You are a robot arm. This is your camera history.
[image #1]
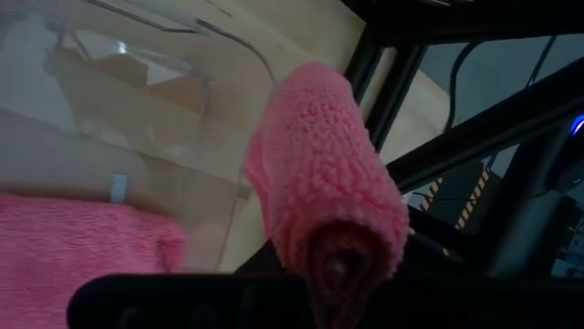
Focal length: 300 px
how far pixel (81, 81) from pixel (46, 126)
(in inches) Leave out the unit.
1.5
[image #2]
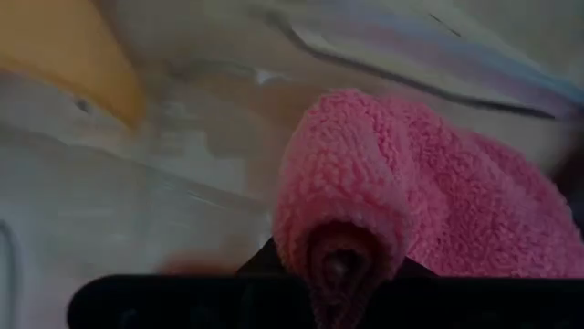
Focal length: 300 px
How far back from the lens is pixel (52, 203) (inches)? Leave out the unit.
6.0
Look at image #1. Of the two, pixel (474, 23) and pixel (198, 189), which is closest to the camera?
pixel (474, 23)
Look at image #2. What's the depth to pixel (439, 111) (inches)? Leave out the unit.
7.2
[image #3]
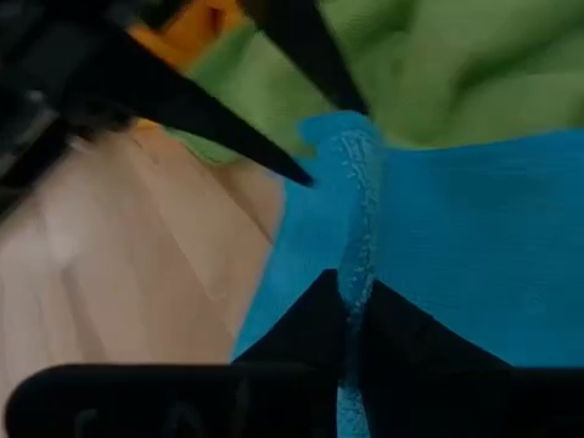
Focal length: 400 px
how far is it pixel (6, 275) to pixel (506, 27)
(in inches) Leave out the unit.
15.1
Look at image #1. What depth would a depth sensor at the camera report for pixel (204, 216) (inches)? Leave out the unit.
11.0
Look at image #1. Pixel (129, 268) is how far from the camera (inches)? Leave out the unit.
8.5
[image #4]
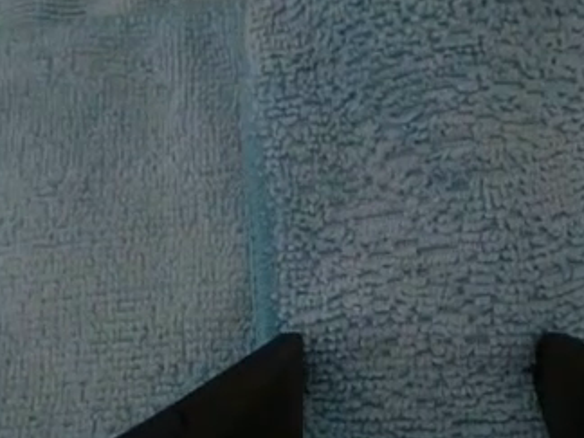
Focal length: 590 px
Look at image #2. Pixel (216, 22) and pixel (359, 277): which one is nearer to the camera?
pixel (359, 277)
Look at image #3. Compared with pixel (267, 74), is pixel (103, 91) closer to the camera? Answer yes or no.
Yes
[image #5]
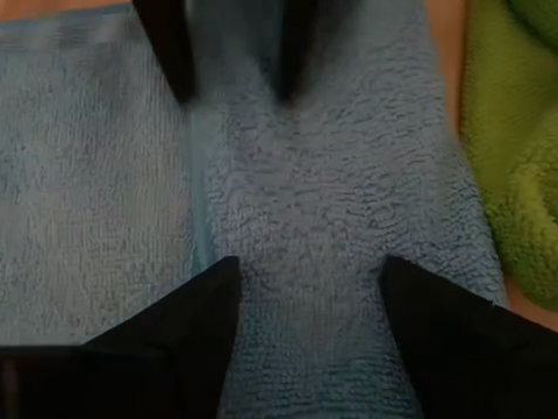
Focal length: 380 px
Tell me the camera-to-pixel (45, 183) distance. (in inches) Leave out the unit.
5.1
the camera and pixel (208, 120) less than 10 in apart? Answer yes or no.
Yes
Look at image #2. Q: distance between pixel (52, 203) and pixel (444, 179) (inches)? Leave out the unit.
8.5
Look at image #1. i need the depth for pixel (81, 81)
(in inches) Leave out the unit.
8.2
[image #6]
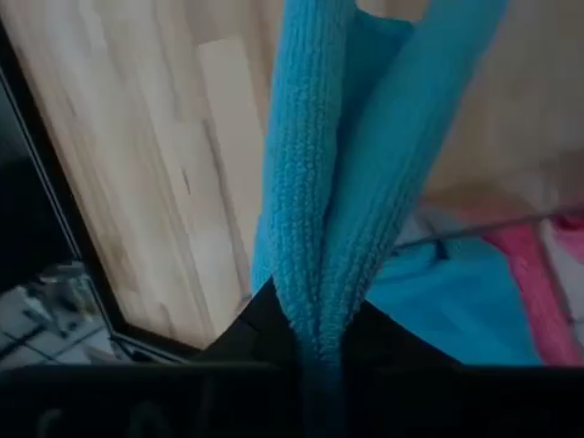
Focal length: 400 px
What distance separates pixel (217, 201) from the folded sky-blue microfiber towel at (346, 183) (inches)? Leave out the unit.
10.0
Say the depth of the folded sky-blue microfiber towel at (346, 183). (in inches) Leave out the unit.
3.3
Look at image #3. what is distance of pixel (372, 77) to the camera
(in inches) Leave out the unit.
7.8
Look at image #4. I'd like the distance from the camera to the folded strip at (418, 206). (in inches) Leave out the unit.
4.4
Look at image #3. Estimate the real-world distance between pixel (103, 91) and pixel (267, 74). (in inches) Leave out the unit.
4.9
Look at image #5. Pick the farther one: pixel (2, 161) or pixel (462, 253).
pixel (2, 161)
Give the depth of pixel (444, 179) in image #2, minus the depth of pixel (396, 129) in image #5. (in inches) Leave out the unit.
1.9
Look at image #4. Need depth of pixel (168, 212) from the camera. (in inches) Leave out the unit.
5.4
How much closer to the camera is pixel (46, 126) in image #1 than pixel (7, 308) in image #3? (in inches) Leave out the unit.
4.2
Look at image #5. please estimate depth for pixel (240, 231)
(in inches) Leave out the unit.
4.6
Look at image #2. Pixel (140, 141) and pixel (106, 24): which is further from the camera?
pixel (140, 141)
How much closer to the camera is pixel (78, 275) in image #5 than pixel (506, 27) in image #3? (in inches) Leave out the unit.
0.9
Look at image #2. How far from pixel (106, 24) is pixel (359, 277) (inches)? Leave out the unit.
5.7
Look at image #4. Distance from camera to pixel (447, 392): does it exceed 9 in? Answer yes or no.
No
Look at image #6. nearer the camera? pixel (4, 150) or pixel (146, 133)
pixel (146, 133)
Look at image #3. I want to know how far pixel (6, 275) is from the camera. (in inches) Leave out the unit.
13.1
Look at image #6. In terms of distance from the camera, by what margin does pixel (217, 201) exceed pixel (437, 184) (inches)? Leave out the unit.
3.8
